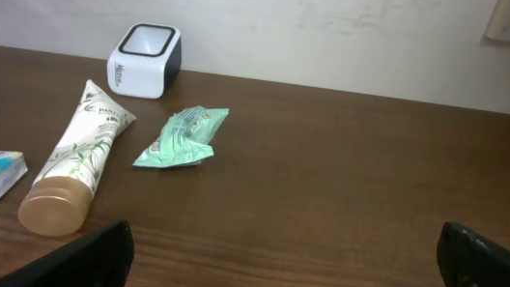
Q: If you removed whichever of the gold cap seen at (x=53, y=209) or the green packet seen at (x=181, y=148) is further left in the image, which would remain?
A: The green packet.
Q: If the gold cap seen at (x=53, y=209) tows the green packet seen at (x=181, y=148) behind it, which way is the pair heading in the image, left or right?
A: Left.
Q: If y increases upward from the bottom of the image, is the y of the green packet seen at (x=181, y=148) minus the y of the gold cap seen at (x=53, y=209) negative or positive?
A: Positive.
